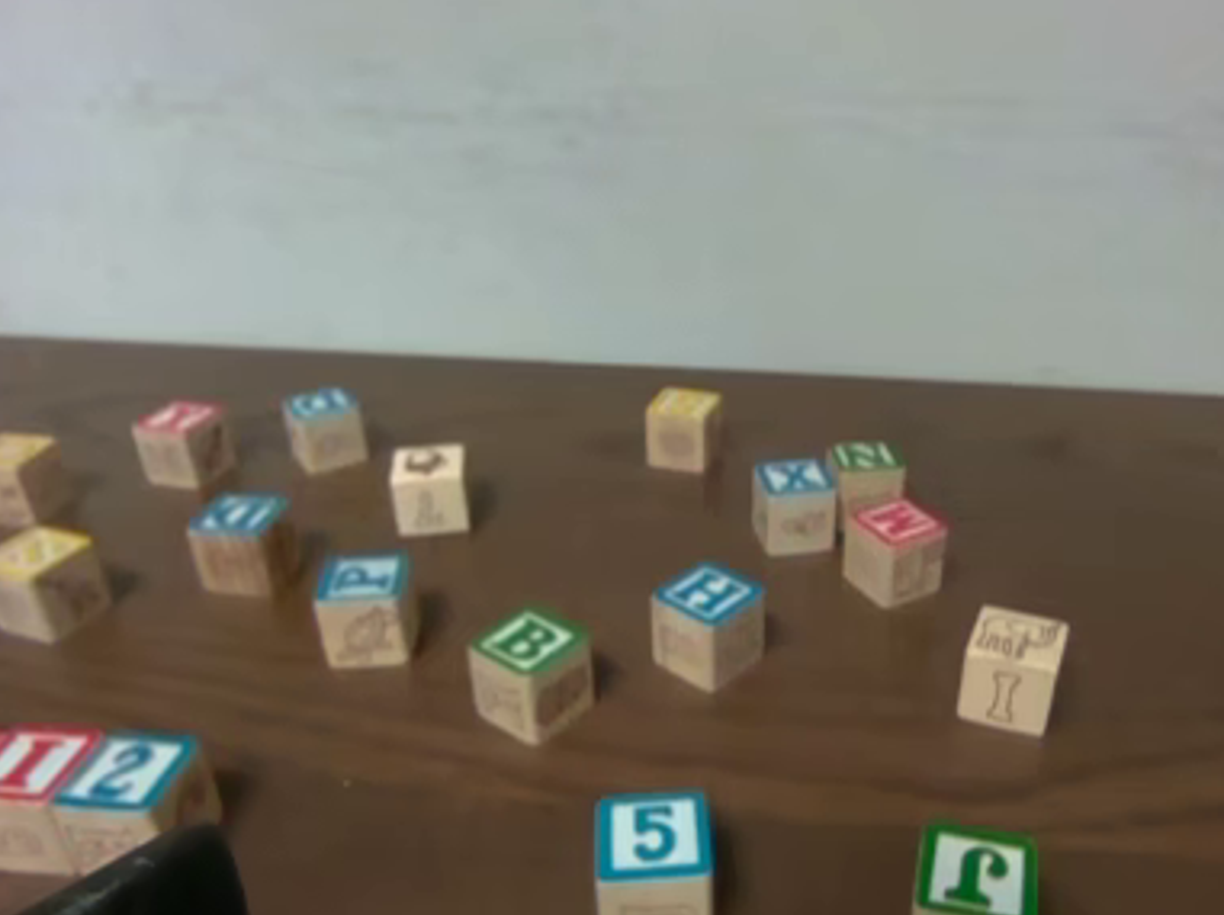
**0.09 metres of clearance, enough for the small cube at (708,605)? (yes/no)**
Yes.

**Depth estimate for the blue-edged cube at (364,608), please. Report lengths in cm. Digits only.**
36.8

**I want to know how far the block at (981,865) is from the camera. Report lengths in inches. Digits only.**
10.6

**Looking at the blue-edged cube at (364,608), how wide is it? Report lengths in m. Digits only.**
0.034

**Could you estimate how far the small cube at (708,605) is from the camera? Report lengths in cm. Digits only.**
36.4

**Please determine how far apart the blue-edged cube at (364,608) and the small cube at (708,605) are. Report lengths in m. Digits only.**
0.122

